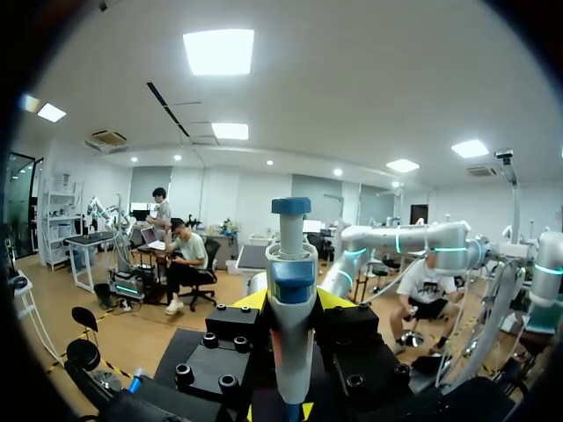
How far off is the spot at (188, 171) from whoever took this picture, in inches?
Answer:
Looks like 189 inches.
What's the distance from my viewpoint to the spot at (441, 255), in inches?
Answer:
The depth is 18 inches.
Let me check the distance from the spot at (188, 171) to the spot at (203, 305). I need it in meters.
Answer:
The distance is about 4.12 meters.
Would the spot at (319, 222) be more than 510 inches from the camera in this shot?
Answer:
No.
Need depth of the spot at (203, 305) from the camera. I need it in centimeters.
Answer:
It's roughly 214 centimeters from the lens.
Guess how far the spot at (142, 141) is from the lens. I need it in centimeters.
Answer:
The spot at (142, 141) sits about 273 centimeters away.
